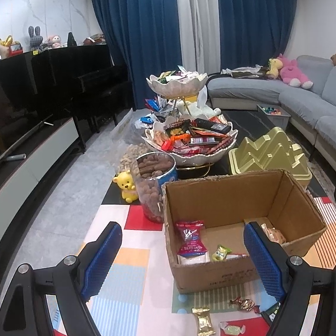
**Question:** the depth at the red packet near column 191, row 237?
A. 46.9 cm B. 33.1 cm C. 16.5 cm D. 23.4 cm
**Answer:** B. 33.1 cm

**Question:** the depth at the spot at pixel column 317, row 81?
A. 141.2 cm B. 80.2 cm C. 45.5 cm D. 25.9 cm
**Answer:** A. 141.2 cm

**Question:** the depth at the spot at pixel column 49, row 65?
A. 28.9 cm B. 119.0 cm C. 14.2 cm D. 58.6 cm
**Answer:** B. 119.0 cm

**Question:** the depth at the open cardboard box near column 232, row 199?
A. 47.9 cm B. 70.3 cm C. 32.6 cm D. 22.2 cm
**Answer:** C. 32.6 cm

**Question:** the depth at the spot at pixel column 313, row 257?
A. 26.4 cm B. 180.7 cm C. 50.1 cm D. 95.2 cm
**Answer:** A. 26.4 cm

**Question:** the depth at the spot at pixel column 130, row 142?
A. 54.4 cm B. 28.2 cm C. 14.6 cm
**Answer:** A. 54.4 cm

